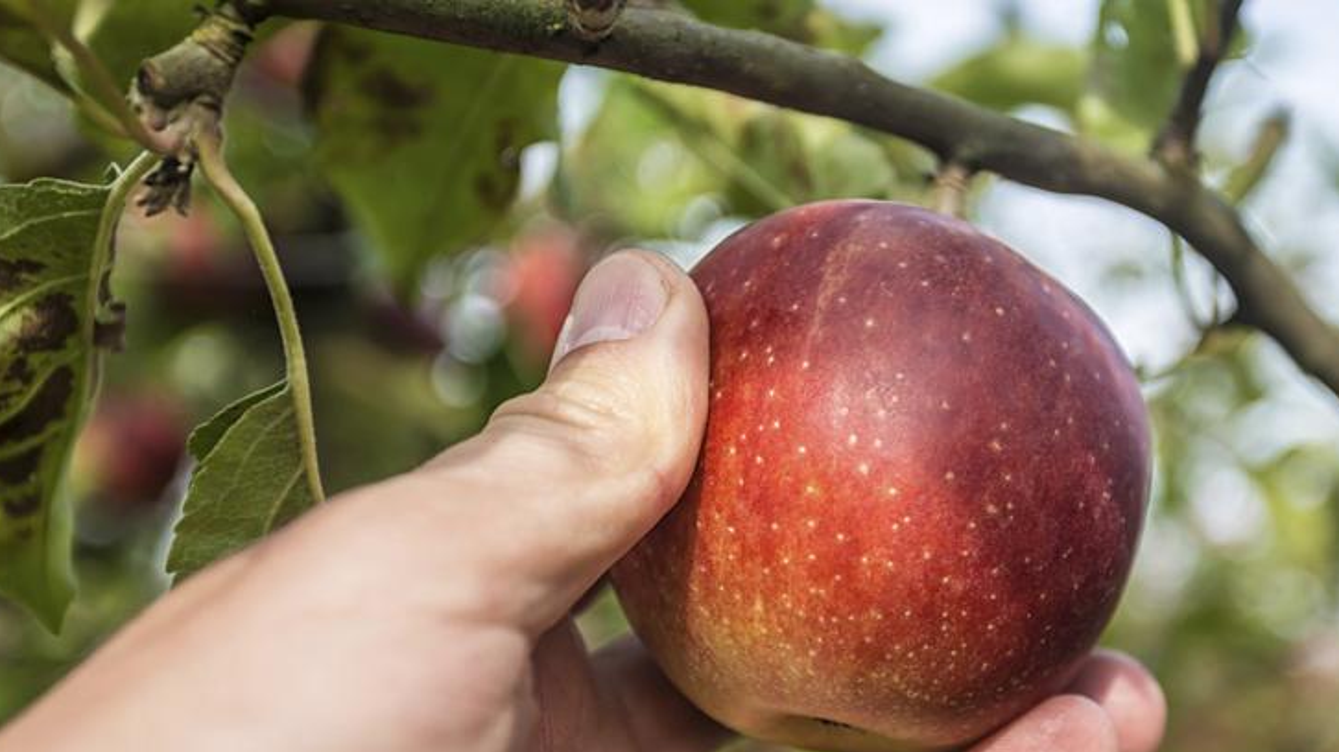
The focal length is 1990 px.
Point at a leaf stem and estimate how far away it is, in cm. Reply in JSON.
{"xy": [279, 301], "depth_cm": 24.6}
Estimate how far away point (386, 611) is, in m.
0.225
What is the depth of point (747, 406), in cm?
26.0
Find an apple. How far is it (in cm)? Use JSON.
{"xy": [889, 489], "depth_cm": 25.3}
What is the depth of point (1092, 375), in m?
0.268
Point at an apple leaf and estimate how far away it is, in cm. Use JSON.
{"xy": [425, 139], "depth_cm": 31.2}
